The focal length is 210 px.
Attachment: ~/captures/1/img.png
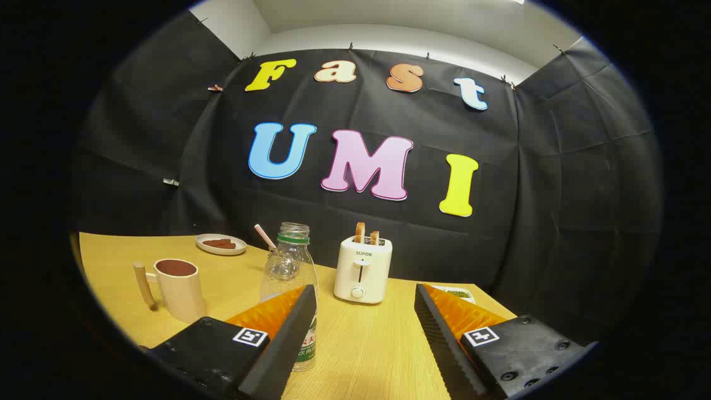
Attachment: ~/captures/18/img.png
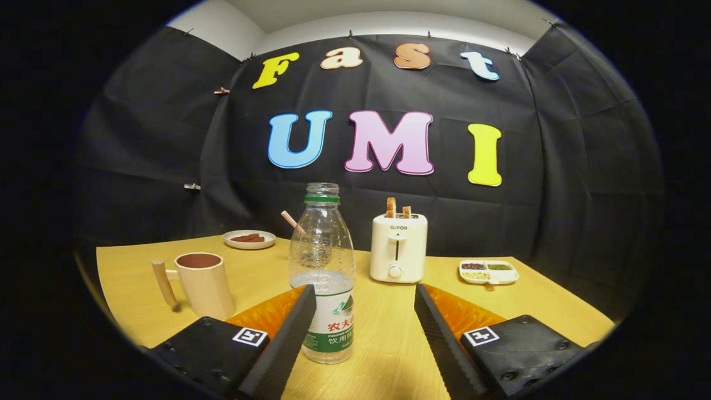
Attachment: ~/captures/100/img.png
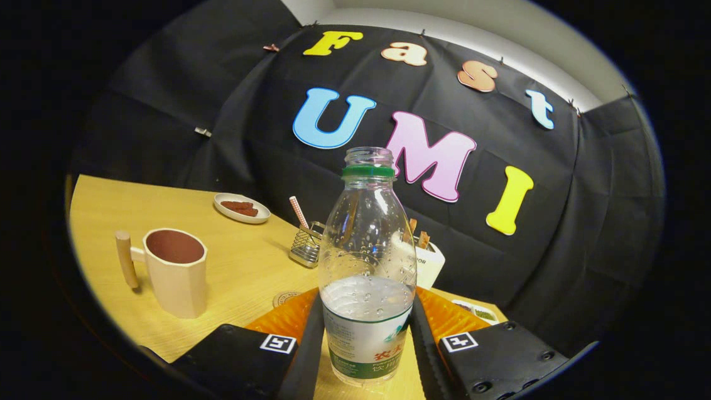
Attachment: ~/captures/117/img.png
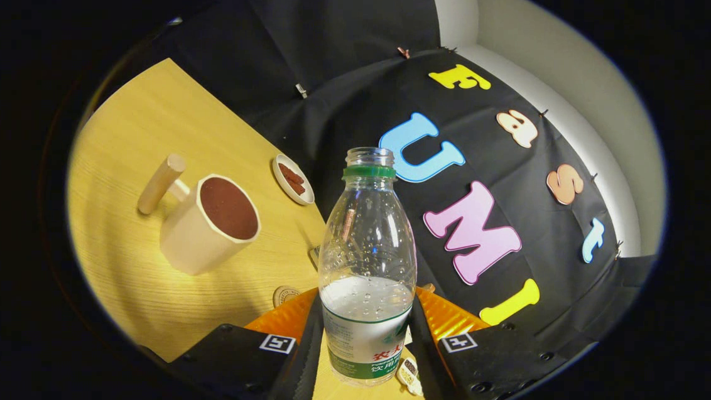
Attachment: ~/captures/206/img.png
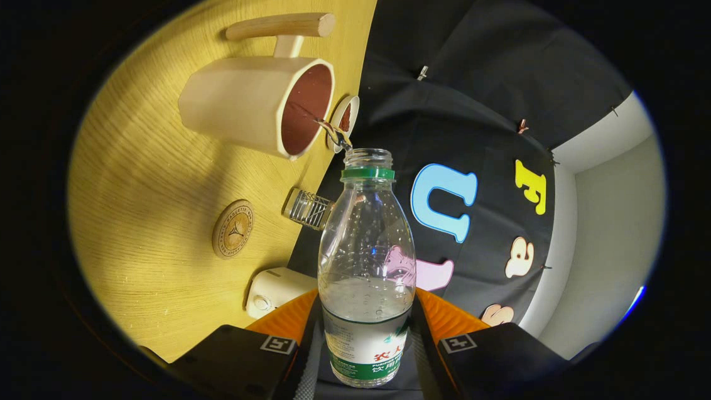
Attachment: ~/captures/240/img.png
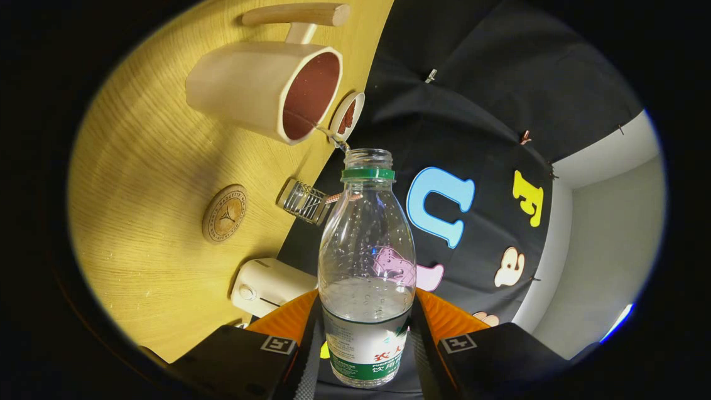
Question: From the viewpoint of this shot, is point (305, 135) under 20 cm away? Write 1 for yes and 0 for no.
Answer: 1

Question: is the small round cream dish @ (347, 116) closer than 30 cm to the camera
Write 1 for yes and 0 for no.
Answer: 0

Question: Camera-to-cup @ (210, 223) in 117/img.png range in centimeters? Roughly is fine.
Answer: 14 cm

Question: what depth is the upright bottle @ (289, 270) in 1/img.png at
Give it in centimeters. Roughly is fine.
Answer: 20 cm

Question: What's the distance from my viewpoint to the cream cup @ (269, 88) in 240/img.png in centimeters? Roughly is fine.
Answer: 8 cm

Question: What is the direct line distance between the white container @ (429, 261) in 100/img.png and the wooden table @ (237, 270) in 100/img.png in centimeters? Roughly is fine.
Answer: 36 cm

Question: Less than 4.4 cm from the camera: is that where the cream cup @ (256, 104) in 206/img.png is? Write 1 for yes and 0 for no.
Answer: 0

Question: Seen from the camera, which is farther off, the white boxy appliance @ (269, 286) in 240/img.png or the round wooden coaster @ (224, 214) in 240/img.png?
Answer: the white boxy appliance

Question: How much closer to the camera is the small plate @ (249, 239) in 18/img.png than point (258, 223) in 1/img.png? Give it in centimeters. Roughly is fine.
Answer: 22 cm

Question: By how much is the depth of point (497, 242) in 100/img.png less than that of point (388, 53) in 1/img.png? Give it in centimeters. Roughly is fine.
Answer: 29 cm

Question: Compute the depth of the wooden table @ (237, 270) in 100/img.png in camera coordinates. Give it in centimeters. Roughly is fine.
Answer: 32 cm

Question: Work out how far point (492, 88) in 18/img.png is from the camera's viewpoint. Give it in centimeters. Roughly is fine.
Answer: 67 cm

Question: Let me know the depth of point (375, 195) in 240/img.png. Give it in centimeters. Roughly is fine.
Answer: 11 cm

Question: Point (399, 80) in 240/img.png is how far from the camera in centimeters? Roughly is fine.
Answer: 90 cm

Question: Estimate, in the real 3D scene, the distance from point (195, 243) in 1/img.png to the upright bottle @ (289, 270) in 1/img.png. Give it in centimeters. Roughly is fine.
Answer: 70 cm

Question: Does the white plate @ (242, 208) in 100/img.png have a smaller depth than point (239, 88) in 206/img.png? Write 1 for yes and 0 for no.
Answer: 0

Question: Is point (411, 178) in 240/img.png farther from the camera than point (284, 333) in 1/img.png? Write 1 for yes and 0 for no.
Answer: 1

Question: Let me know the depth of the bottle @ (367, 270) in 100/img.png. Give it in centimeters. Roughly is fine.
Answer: 10 cm

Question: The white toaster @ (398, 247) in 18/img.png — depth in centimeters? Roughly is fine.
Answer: 41 cm

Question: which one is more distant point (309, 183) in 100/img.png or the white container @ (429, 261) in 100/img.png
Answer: point (309, 183) in 100/img.png

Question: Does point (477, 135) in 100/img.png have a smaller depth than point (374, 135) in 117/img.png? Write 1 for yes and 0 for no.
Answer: 1

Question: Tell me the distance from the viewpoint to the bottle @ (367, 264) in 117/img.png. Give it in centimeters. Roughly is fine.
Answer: 10 cm

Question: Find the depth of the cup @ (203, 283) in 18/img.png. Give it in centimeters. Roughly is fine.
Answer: 20 cm

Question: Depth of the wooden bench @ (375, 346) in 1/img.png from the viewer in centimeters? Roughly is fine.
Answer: 26 cm

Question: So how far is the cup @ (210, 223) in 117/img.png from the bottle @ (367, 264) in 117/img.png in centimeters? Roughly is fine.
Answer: 13 cm

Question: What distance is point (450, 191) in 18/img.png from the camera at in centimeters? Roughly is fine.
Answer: 73 cm

